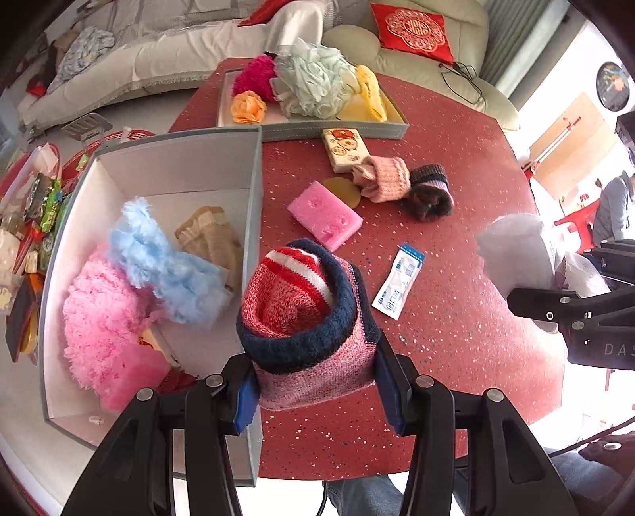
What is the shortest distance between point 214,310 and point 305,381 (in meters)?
0.115

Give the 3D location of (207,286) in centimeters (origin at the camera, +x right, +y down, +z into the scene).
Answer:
(-8.6, 1.1, 17.3)

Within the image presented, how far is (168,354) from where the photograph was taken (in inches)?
7.57

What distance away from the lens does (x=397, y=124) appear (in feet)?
1.045

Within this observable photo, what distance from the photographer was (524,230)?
102 mm

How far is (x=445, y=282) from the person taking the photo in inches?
11.15

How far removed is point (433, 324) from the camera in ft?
0.863

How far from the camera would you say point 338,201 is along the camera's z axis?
0.258 meters

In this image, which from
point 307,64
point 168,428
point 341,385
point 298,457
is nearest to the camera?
point 168,428

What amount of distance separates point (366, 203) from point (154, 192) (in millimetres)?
281

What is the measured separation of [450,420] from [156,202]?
0.349 metres

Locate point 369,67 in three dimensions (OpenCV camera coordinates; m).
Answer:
(0.195, -0.804, 0.704)

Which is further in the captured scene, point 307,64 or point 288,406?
point 307,64

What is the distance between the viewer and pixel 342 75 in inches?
10.30

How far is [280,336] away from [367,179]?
0.786ft

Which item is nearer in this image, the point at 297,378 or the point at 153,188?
the point at 297,378

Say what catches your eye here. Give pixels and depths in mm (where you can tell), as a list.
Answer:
- sachet (399,288): 269 mm
- rolled sock (306,314): 88 mm
- tray (337,131): 308 mm
- open box (254,222)
- sponge (324,214): 257 mm
- table (468,199): 341 mm

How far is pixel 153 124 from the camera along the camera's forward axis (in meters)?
0.957
